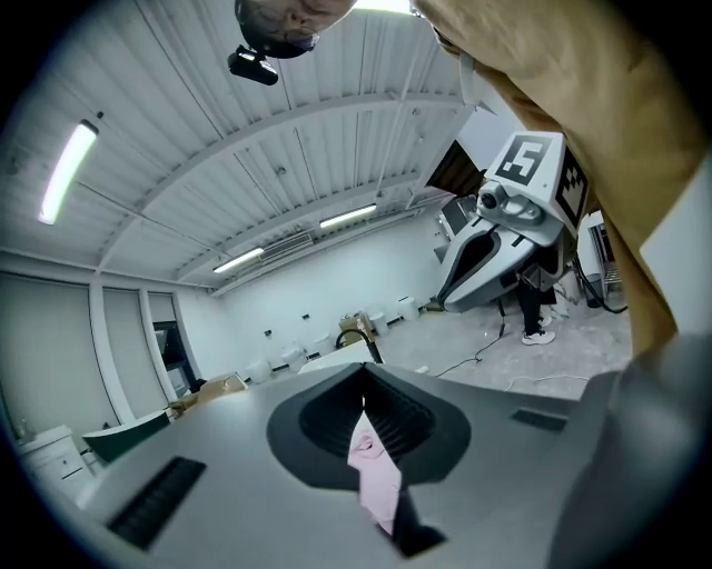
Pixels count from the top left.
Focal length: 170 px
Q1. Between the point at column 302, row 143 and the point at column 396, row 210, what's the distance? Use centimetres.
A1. 324.2 cm

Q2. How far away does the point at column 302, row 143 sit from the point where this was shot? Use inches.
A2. 63.1 in

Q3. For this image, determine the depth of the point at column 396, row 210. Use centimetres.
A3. 434.9 cm

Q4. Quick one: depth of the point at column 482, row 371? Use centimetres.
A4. 116.7 cm

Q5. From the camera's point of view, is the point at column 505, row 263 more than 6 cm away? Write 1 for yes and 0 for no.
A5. 1

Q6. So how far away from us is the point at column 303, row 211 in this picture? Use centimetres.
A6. 274.6 cm

